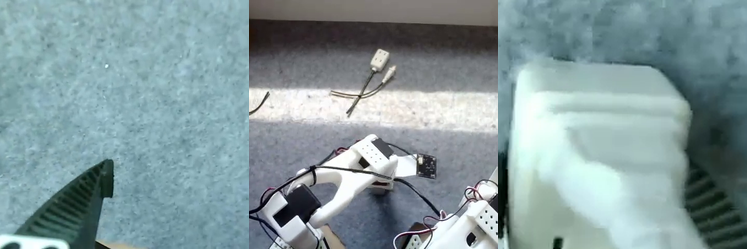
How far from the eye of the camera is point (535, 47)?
0.097 m

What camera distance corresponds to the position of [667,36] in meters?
0.098

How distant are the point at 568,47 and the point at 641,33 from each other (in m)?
0.013

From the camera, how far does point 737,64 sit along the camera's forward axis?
10.2 cm

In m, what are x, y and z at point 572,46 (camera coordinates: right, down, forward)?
(-0.009, -0.014, 0.098)

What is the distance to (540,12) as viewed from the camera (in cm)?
9.4

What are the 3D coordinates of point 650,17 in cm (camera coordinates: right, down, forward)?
(0.5, -1.8, 9.6)

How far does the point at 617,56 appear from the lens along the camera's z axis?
0.099 metres

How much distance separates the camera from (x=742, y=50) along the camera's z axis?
101 millimetres

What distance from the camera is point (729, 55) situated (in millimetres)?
101

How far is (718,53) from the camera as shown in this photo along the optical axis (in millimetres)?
100

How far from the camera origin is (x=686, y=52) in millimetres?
100

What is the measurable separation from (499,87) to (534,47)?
10mm

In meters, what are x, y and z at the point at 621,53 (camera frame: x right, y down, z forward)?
(0.000, -0.013, 0.099)
